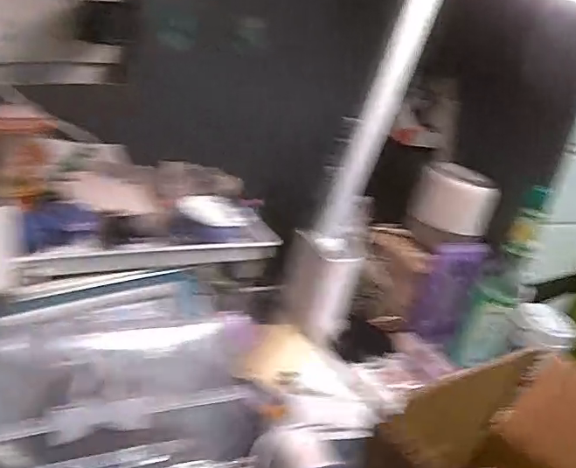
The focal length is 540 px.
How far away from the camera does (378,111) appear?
46.1 centimetres

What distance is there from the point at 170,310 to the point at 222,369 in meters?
0.059

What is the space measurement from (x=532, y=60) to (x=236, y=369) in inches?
19.80

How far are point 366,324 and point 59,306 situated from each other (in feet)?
1.082

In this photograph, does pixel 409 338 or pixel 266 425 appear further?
pixel 409 338

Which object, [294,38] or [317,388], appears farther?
[294,38]

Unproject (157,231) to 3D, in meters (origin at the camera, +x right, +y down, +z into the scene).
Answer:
(-0.095, -0.003, 0.385)

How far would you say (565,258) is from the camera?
1.002 m

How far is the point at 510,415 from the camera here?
33.5 centimetres

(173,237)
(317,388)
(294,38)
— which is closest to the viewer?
(173,237)

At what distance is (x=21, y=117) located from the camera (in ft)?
1.125

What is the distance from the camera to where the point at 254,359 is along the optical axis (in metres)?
0.491

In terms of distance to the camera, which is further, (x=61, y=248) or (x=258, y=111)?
(x=258, y=111)

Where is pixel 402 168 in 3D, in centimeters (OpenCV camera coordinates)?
(14.1, -8.4, 65.3)

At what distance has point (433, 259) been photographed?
1.926ft

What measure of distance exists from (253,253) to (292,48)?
27.2cm

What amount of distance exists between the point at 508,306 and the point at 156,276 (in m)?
0.362

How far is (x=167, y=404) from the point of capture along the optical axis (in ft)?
1.169

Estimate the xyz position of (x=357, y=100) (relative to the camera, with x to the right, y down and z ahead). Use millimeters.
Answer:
(85, -167, 649)

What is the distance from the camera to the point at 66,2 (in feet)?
1.374

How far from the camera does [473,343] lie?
21.61 inches

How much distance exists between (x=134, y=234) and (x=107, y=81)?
18.7 cm

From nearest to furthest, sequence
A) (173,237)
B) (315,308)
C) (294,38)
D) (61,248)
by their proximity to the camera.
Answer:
1. (61,248)
2. (173,237)
3. (315,308)
4. (294,38)
